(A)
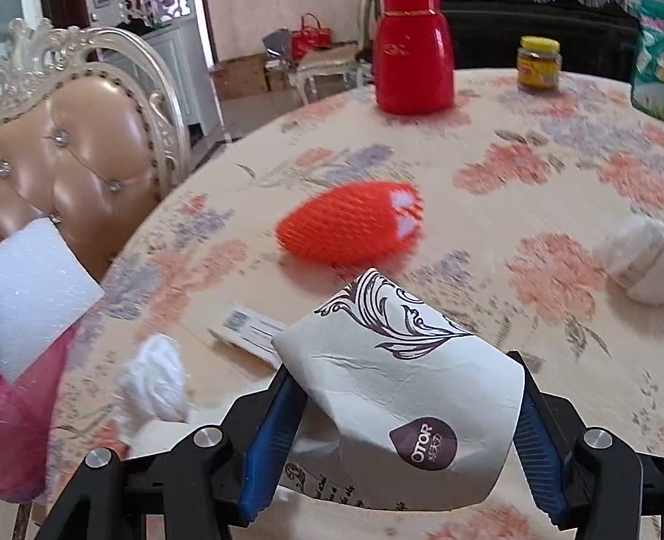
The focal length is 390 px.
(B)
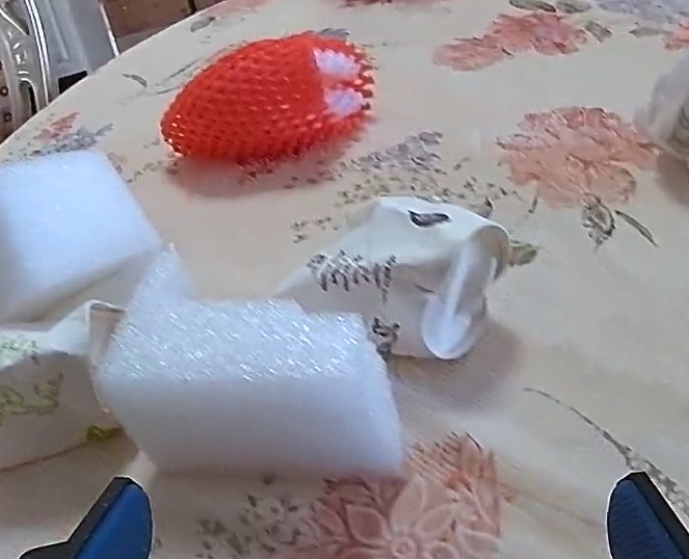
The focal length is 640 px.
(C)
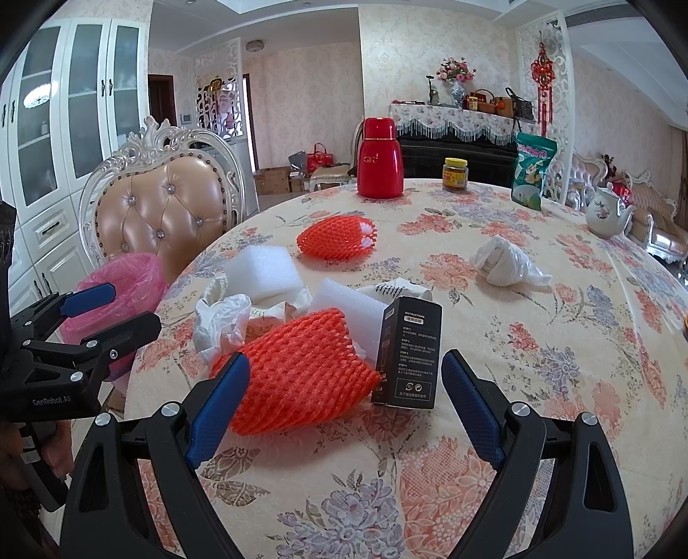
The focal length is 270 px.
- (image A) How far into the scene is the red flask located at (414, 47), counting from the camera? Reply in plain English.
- Roughly 52.9cm.
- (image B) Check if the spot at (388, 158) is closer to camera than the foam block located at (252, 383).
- no
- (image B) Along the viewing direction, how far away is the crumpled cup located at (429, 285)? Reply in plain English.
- That's 20.6cm.
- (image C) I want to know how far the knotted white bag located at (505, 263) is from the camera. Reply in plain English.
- About 31.7cm from the camera.
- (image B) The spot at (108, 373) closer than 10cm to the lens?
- no
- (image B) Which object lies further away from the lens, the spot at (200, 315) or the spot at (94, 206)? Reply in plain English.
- That's the spot at (94, 206).
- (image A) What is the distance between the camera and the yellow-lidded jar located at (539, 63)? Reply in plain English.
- The camera is 59.4cm from the yellow-lidded jar located at (539, 63).
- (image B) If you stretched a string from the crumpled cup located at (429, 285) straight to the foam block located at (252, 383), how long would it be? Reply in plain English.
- Somewhere around 6.8cm.
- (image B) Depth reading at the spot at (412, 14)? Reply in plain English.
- That's 56.5cm.
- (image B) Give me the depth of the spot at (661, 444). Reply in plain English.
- I'd say 18.4cm.
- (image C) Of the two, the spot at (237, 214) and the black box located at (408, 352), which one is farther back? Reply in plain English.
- The spot at (237, 214).
